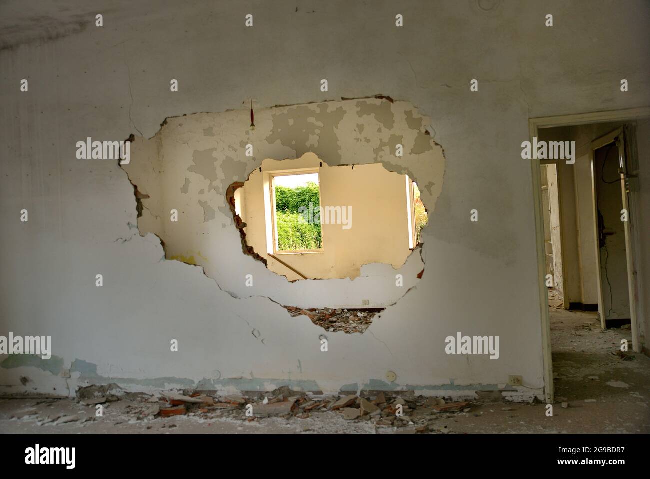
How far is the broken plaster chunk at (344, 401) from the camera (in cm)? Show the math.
Opposite edges: (331, 405), (357, 399)
Physical span ≈ 21.1 cm
Span in pixels = sqrt((357 - 331)^2 + (405 - 399)^2) = 27 px
Focal length ≈ 460 px
Depth = focal length * physical span / span in pixels = 460 * 21.1 / 27 = 359.5 cm
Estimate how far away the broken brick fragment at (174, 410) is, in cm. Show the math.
Opposite edges: (159, 413), (186, 410)
Physical span ≈ 22.2 cm
Span in pixels = sqrt((186 - 159)^2 + (413 - 410)^2) = 27 px
Depth = focal length * physical span / span in pixels = 460 * 22.2 / 27 = 378.2 cm
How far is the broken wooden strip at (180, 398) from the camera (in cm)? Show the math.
Opposite edges: (162, 393), (203, 403)
Physical span ≈ 34.8 cm
Span in pixels = sqrt((203 - 162)^2 + (403 - 393)^2) = 42 px
Depth = focal length * physical span / span in pixels = 460 * 34.8 / 42 = 381.1 cm
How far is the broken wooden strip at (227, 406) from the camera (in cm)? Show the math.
Opposite edges: (214, 406), (240, 406)
Physical span ≈ 21.2 cm
Span in pixels = 240 - 214 = 26 px
Depth = focal length * physical span / span in pixels = 460 * 21.2 / 26 = 375.1 cm
